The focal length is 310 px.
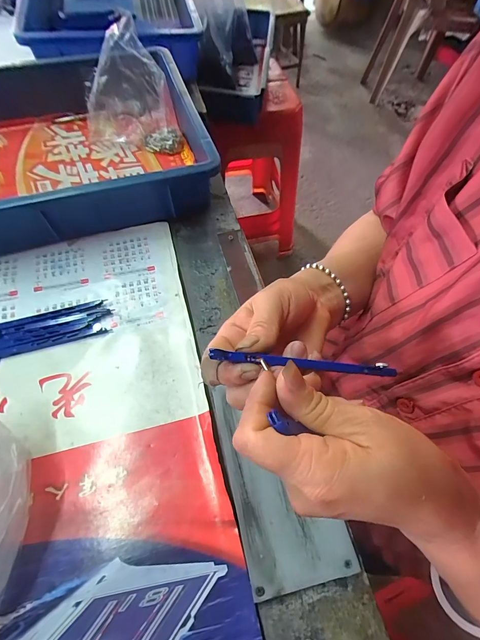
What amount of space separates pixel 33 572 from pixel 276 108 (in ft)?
3.37

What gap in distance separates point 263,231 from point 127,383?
0.94 m

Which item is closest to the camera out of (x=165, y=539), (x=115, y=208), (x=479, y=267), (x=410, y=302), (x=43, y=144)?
(x=479, y=267)

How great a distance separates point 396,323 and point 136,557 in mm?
289

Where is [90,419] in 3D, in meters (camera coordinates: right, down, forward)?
(-0.152, 0.103, 0.318)

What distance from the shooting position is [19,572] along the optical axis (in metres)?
0.25

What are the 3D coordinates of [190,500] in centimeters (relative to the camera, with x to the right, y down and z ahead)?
(-4.6, 17.0, 27.7)

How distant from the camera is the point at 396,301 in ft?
0.78

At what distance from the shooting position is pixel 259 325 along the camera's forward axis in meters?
0.21

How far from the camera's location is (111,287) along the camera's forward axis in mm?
401

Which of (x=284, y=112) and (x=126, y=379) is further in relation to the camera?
(x=284, y=112)

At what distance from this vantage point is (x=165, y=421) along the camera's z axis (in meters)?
0.32

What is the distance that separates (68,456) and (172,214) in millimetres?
317

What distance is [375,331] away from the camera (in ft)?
0.81

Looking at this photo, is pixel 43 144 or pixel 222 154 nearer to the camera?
pixel 43 144

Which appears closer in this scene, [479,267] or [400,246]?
[479,267]

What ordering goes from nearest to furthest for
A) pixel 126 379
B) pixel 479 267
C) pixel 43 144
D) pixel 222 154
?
pixel 479 267, pixel 126 379, pixel 43 144, pixel 222 154

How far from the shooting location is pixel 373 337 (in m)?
0.25

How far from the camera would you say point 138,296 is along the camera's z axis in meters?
0.40

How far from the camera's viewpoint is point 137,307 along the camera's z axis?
387 mm

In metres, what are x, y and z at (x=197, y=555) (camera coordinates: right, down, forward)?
(-0.037, 0.207, 0.256)

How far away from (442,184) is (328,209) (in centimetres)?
133.2

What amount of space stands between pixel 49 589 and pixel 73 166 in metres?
0.53
